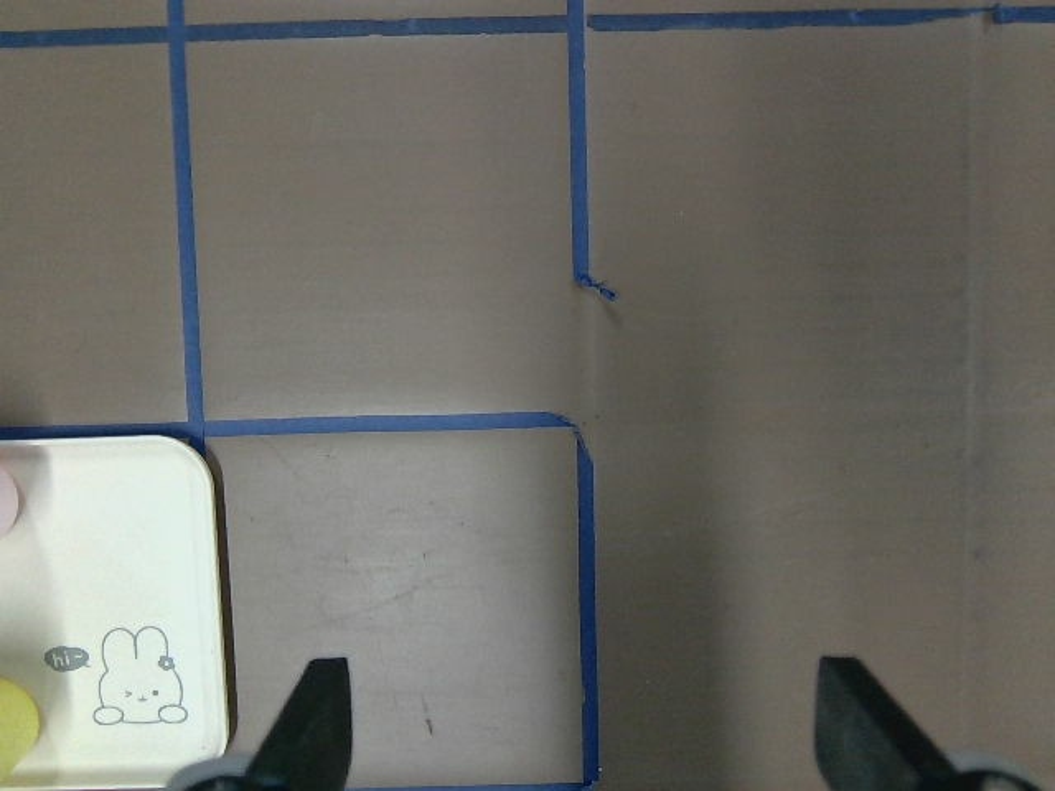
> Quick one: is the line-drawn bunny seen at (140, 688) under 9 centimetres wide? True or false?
true
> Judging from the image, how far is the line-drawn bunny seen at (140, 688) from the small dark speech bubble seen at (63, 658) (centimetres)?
~5.2 centimetres
